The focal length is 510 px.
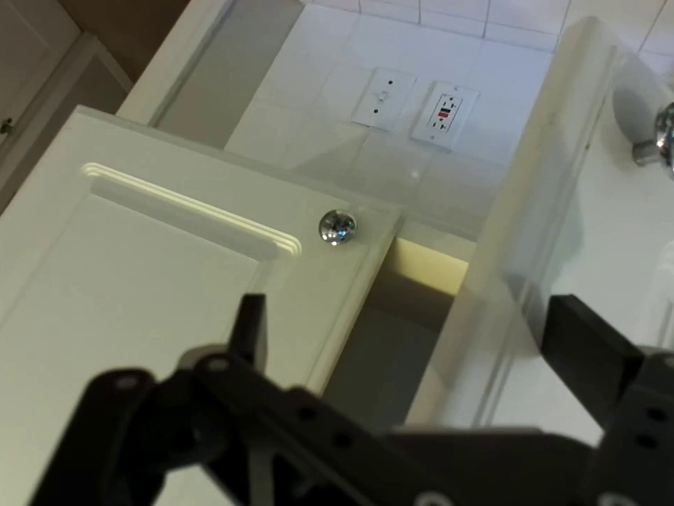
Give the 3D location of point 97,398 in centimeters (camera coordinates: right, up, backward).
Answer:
(-4.8, -2.9, -10.0)

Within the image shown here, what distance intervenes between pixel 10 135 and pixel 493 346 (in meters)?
3.285

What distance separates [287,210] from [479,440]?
355mm

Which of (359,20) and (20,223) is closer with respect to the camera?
(20,223)

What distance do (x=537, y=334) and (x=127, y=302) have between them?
1.168ft

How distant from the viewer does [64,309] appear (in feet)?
1.428

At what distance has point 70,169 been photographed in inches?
19.46

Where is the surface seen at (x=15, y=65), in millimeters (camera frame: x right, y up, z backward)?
(-1730, 1007, -2681)

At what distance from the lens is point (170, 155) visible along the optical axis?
47.9cm

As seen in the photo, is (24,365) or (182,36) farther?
(182,36)

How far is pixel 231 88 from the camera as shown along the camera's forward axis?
92.7 centimetres

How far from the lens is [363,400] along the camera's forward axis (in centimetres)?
63.4

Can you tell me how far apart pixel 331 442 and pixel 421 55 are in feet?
2.934

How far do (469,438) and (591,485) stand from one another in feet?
0.080

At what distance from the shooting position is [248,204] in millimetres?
443

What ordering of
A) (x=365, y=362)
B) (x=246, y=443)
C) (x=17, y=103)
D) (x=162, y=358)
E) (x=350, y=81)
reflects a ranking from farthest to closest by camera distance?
(x=17, y=103) > (x=350, y=81) > (x=365, y=362) > (x=162, y=358) > (x=246, y=443)

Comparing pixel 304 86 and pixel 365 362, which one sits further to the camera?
pixel 304 86

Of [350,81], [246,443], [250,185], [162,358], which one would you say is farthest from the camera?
[350,81]

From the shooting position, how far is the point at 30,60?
275.8 cm

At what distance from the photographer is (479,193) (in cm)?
77.4

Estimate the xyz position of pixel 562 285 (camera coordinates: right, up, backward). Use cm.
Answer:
(7.5, -1.1, -17.6)

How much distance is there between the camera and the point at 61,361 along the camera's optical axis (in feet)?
1.369
